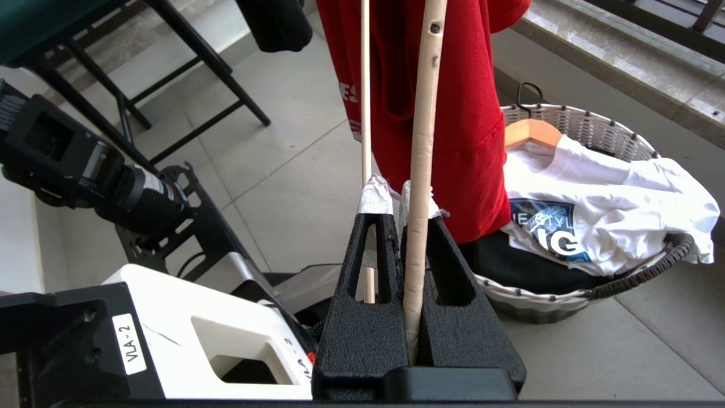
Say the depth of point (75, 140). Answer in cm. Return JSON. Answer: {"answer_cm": 42}
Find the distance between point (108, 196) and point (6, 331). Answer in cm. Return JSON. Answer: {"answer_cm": 32}
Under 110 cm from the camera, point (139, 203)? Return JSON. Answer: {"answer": true}
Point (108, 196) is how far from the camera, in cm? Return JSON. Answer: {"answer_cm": 48}
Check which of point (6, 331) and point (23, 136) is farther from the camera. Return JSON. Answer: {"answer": "point (23, 136)"}
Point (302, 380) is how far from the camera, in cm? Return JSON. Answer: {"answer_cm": 39}
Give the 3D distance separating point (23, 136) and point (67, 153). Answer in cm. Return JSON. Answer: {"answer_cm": 5}
